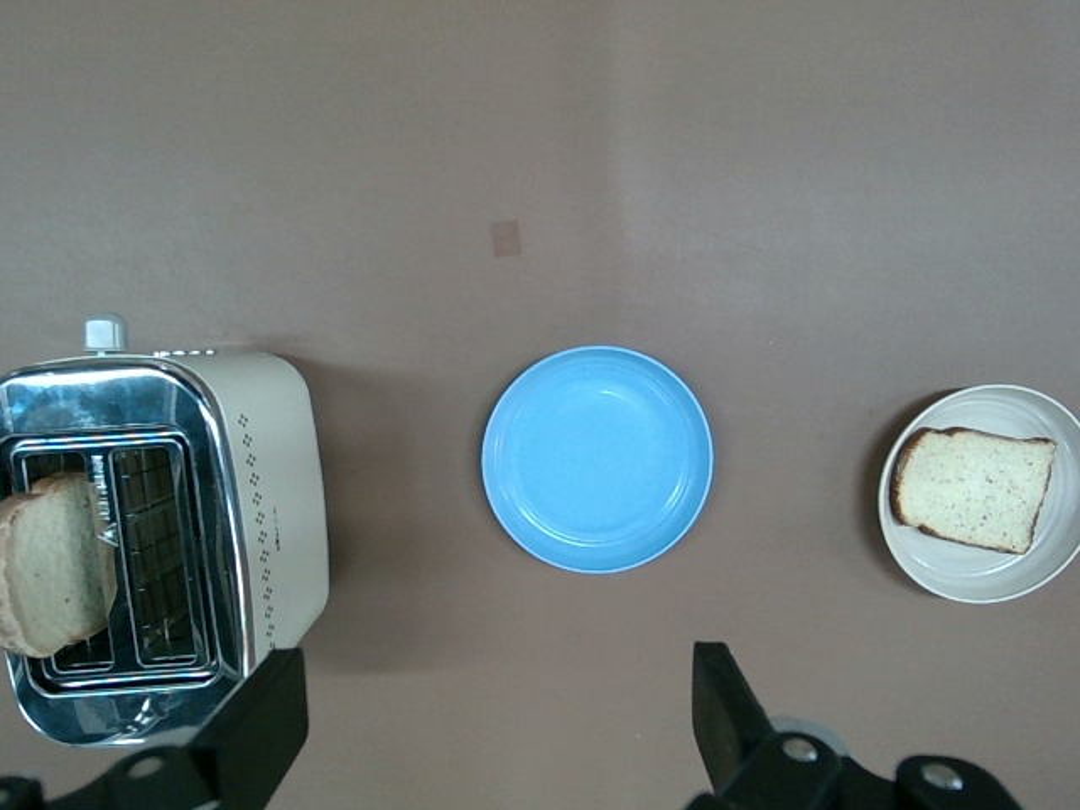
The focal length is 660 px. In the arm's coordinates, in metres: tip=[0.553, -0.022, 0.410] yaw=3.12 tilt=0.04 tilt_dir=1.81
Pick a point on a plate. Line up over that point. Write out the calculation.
Plate: at (598, 439)
Where the gripper would land: (529, 424)
Gap right in the picture: about 0.060 m
Gap up in the picture: about -0.016 m
Picture right, in the arm's axes = (cos(yaw), sin(yaw)) = (cos(3.12), sin(3.12)) = (-1.000, 0.022)
Picture up, in the arm's axes = (-sin(yaw), cos(yaw)) = (-0.022, -1.000)
Move = gap right * picture right + gap up * picture up = 0.060 * (-1.000, 0.022) + (-0.016) * (-0.022, -1.000) = (-0.060, 0.017) m
Goal = tip + move = (0.553, -0.022) + (-0.060, 0.017) = (0.493, -0.005) m
Length of the move = sqrt((-0.060)^2 + 0.017^2) = 0.062 m
Lined up already (within 0.02 m)? 0.062 >= 0.02, so no
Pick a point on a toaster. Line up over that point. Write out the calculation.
Toaster: at (196, 448)
Where the gripper would land: (529, 424)
Gap right in the picture: about -0.199 m
Gap up in the picture: about 0.014 m (as if seen from straight overhead; perspective puts the point's pixel below the landing spot)
Picture right, in the arm's axes = (cos(yaw), sin(yaw)) = (cos(3.12), sin(3.12)) = (-1.000, 0.022)
Picture up, in the arm's axes = (-sin(yaw), cos(yaw)) = (-0.022, -1.000)
Move = gap right * picture right + gap up * picture up = -0.199 * (-1.000, 0.022) + 0.014 * (-0.022, -1.000) = (0.199, -0.018) m
Goal = tip + move = (0.553, -0.022) + (0.199, -0.018) = (0.752, -0.040) m
Length of the move = sqrt(0.199^2 + (-0.018)^2) = 0.200 m
Lined up already (within 0.02 m)? 0.200 >= 0.02, so no
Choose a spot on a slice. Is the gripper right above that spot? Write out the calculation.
Slice: at (58, 572)
Where the gripper would land: (529, 424)
Gap right in the picture: about -0.280 m
Gap up in the picture: about -0.058 m
Picture right, in the arm's axes = (cos(yaw), sin(yaw)) = (cos(3.12), sin(3.12)) = (-1.000, 0.022)
Picture up, in the arm's axes = (-sin(yaw), cos(yaw)) = (-0.022, -1.000)
Move = gap right * picture right + gap up * picture up = -0.280 * (-1.000, 0.022) + (-0.058) * (-0.022, -1.000) = (0.281, 0.052) m
Goal = tip + move = (0.553, -0.022) + (0.281, 0.052) = (0.834, 0.030) m
Length of the move = sqrt(0.281^2 + 0.052^2) = 0.286 m
Lined up (within 0.02 m)? 0.286 >= 0.02, so no
